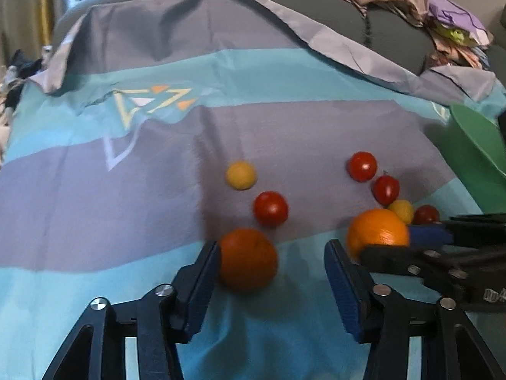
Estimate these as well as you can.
Do you know how wide the small yellow fruit @ <240, 174> is? Use cm. Just the number.
Answer: 2.8
Which one is less deep in the scene, the grey sofa @ <391, 35> or the small yellow fruit @ <240, 174>?
Answer: small yellow fruit
Farther one, the green bowl @ <476, 154> or the striped cloth @ <84, 212>?
Answer: green bowl
What width must the gripper clear to close on the red tomato @ <271, 208>? Use cm. Just the number.
Answer: 2.8
Please estimate how far the striped cloth @ <84, 212> lies from the small yellow fruit @ <240, 174>. Use cm. Just the number.
Answer: 15.2
